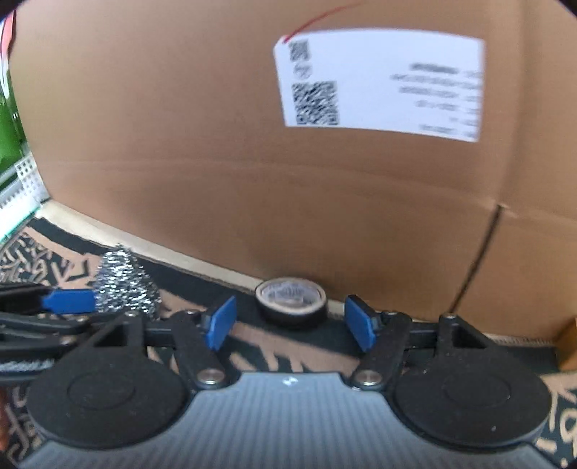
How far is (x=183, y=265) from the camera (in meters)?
0.213

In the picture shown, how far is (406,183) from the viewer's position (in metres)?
0.108

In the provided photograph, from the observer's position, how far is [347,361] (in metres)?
0.134

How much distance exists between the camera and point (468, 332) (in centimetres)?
7.6

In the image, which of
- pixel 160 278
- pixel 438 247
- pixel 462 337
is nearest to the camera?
pixel 462 337

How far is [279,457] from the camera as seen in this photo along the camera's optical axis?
3.5 centimetres

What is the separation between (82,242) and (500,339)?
42.3 centimetres

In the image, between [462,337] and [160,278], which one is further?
[160,278]

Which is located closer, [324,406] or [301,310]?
[324,406]

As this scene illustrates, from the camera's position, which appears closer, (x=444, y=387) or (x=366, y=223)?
(x=444, y=387)

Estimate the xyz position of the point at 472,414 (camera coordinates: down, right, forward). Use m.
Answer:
(0.037, 0.038, 0.039)

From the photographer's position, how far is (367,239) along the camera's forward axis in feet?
0.445

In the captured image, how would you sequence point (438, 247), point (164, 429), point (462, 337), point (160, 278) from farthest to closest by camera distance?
point (160, 278)
point (438, 247)
point (462, 337)
point (164, 429)

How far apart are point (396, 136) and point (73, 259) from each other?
331mm

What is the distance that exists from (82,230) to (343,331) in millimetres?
343

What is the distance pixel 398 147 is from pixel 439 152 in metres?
0.018

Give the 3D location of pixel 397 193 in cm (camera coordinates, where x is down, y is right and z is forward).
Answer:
(-2.2, 4.7, 11.3)

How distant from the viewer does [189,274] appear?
20.6cm

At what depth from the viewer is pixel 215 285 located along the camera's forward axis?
0.194 metres

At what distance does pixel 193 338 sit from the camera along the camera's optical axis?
0.255ft

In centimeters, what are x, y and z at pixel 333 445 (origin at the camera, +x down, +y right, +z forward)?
(3.6, 0.7, 3.8)

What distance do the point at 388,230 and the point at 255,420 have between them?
0.107 m

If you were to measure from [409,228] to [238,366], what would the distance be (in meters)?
0.116
